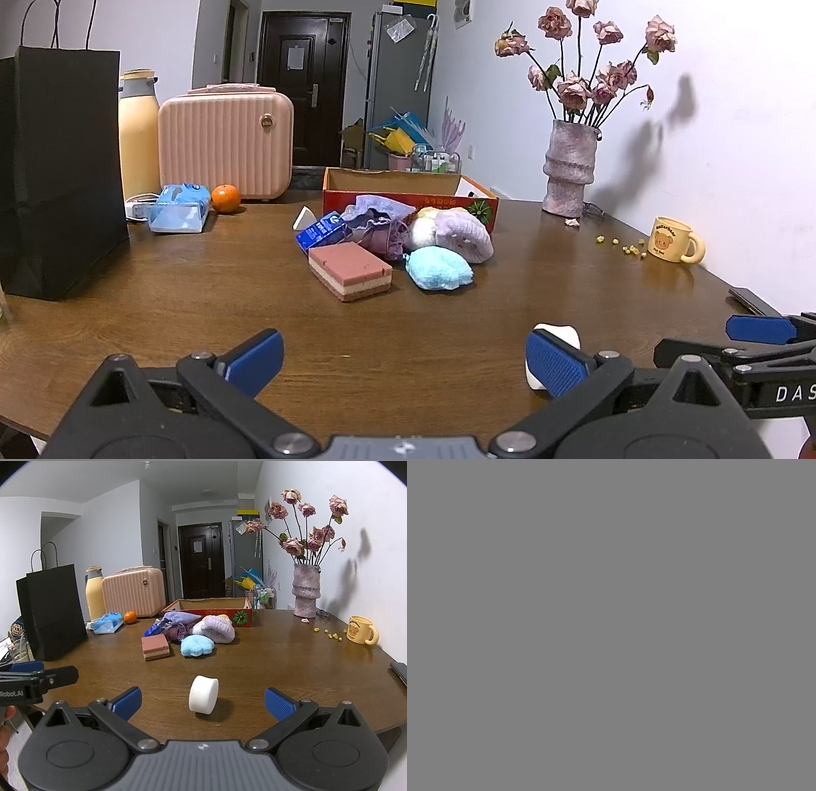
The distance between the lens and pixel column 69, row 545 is 276.8 cm.
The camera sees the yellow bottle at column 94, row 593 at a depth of 87.8 cm.
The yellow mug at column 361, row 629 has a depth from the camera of 47.2 cm.
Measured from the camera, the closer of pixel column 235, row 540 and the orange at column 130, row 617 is the orange at column 130, row 617.
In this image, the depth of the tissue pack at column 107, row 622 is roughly 71.6 cm.
